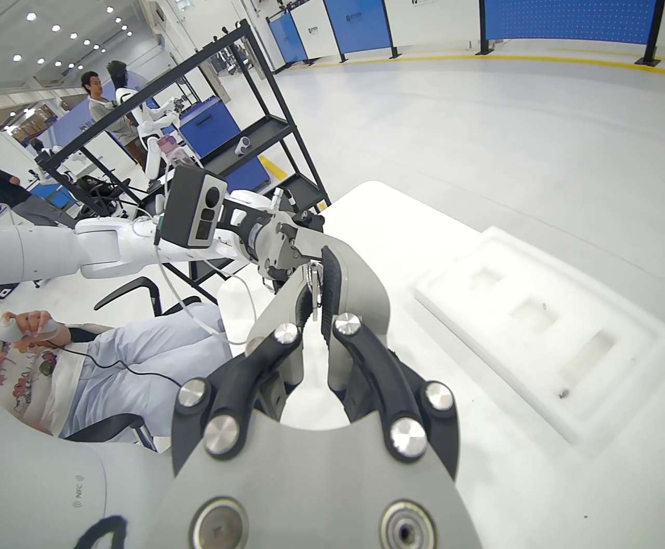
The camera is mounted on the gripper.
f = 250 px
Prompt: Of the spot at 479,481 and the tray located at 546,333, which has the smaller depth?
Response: The spot at 479,481, by the look of it.

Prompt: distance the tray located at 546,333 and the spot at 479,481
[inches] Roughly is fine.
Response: Best guess: 9 in.

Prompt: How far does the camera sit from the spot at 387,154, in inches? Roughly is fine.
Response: It's about 76 in away.

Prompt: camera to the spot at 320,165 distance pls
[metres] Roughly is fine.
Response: Maybe 2.23 m.

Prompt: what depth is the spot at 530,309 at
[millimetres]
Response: Depth: 372 mm.

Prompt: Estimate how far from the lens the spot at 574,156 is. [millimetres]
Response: Depth: 1246 mm.

